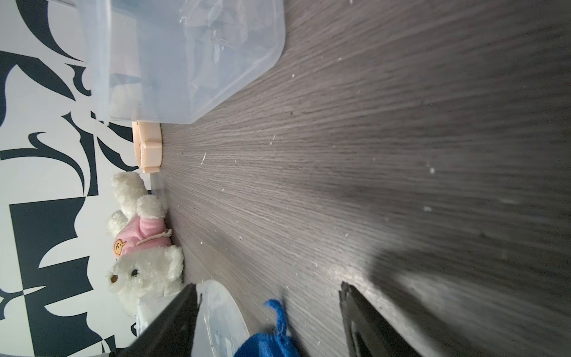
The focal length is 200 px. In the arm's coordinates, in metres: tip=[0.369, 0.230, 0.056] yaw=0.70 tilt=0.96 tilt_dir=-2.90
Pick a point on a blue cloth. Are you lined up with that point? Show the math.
Blue cloth: pixel (268, 336)
Where the gripper would land, going straight down: (329, 267)
Gap right in the image ≈ -0.055 m
Gap up in the image ≈ -0.076 m
Image right, in the arm's axes = (cos(yaw), sin(yaw)) = (cos(0.70), sin(0.70)) = (0.765, 0.644)
Image up, in the arm's axes = (-sin(yaw), cos(yaw)) = (-0.644, 0.765)
Move = gap right × image right + gap up × image up = -0.055 × (0.765, 0.644) + (-0.076) × (-0.644, 0.765) = (0.007, -0.094) m
Target = tip + move = (0.369, 0.230) + (0.007, -0.094) = (0.376, 0.136) m
Length of the move = √(0.007² + (-0.094)²) = 0.094 m
Lined up (within 0.02 m)? 0.094 ≥ 0.02, so no
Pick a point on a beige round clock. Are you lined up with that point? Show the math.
Beige round clock: pixel (147, 145)
Where the gripper would land, going straight down: (329, 267)
Gap right in the image ≈ -0.426 m
Gap up in the image ≈ 0.088 m
Image right, in the arm's axes = (cos(yaw), sin(yaw)) = (cos(0.70), sin(0.70)) = (0.765, 0.644)
Image up, in the arm's axes = (-sin(yaw), cos(yaw)) = (-0.644, 0.765)
Move = gap right × image right + gap up × image up = -0.426 × (0.765, 0.644) + 0.088 × (-0.644, 0.765) = (-0.383, -0.207) m
Target = tip + move = (0.369, 0.230) + (-0.383, -0.207) = (-0.014, 0.023) m
Length of the move = √((-0.383)² + (-0.207)²) = 0.435 m
Lined up (within 0.02 m)? 0.435 ≥ 0.02, so no
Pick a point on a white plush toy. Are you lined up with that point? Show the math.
White plush toy: pixel (142, 247)
Where the gripper would land, going straight down: (329, 267)
Gap right in the image ≈ -0.388 m
Gap up in the image ≈ -0.101 m (as if seen from straight overhead; perspective puts the point's pixel above the landing spot)
Image right, in the arm's axes = (cos(yaw), sin(yaw)) = (cos(0.70), sin(0.70)) = (0.765, 0.644)
Image up, in the arm's axes = (-sin(yaw), cos(yaw)) = (-0.644, 0.765)
Move = gap right × image right + gap up × image up = -0.388 × (0.765, 0.644) + (-0.101) × (-0.644, 0.765) = (-0.232, -0.327) m
Target = tip + move = (0.369, 0.230) + (-0.232, -0.327) = (0.137, -0.097) m
Length of the move = √((-0.232)² + (-0.327)²) = 0.401 m
Lined up (within 0.02 m)? 0.401 ≥ 0.02, so no
